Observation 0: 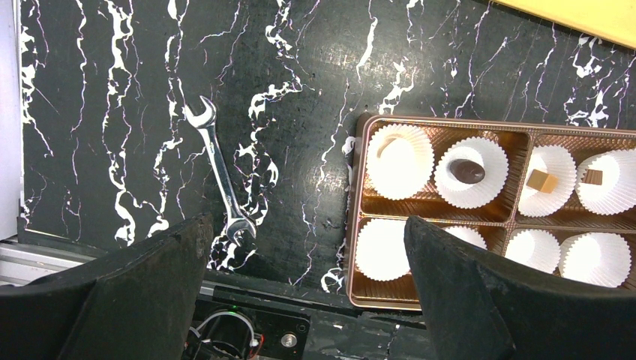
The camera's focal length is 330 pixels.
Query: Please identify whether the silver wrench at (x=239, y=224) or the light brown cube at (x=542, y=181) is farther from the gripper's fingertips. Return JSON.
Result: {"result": "light brown cube"}
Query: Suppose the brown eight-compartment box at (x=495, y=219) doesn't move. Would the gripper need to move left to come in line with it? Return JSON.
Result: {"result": false}
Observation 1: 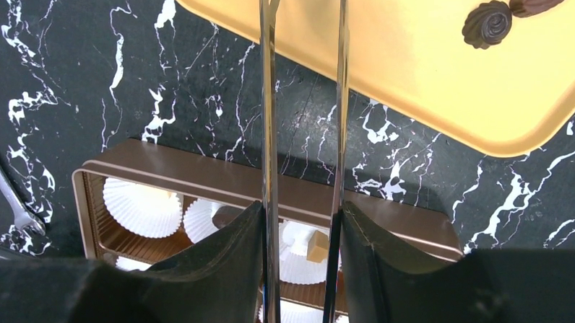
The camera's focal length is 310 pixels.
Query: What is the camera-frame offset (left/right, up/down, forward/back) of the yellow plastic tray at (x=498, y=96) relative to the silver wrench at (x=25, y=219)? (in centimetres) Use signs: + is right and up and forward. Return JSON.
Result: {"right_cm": 46.6, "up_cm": 11.4, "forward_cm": -13.0}
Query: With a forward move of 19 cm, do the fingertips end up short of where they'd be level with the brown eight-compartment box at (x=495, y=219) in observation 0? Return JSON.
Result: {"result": false}
